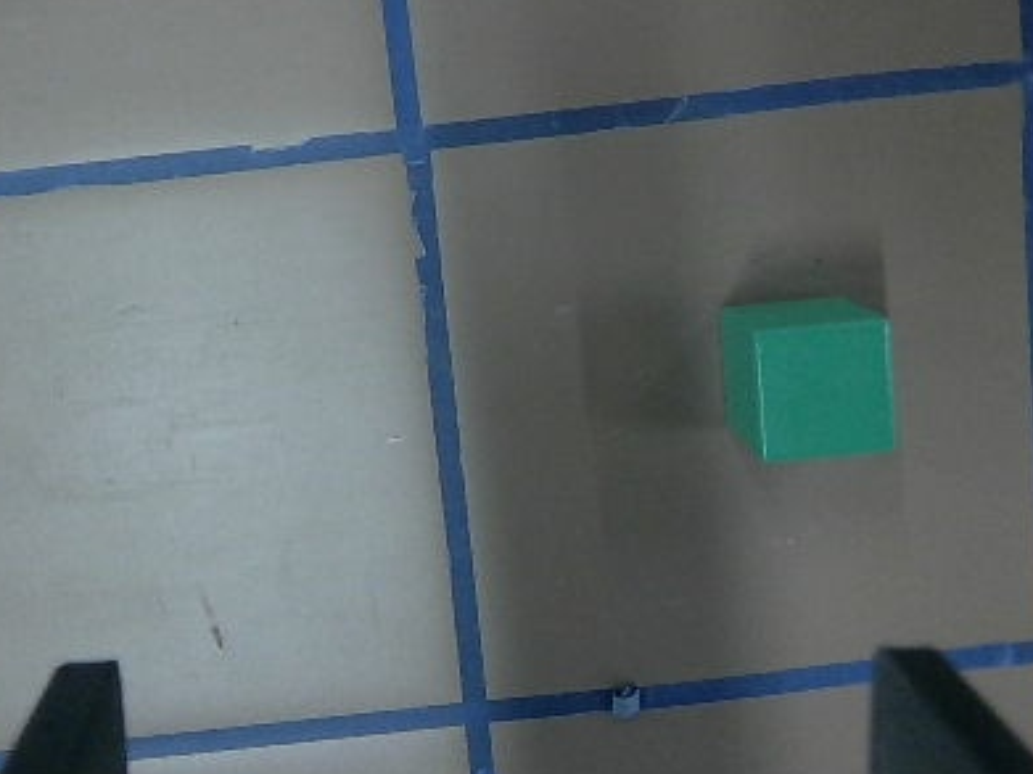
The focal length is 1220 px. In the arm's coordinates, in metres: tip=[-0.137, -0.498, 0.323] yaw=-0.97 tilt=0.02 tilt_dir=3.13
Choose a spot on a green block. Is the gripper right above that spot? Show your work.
Green block: pixel (804, 357)
Going straight down, the gripper lands at: (432, 289)
Gap right in the image ~ 0.132 m
Gap up in the image ~ -0.018 m
Image right, in the arm's axes = (cos(yaw), sin(yaw)) = (cos(-0.97), sin(-0.97)) = (0.565, -0.825)
Image up, in the arm's axes = (-sin(yaw), cos(yaw)) = (0.825, 0.565)
Move = gap right * image right + gap up * image up = 0.132 * (0.565, -0.825) + (-0.018) * (0.825, 0.565) = (0.060, -0.119) m
New position = tip + move = (-0.137, -0.498) + (0.060, -0.119) = (-0.077, -0.617) m
Length of the move = sqrt(0.060**2 + (-0.119)**2) = 0.133 m
Lined up (within 0.02 m)? 0.133 >= 0.02, so no
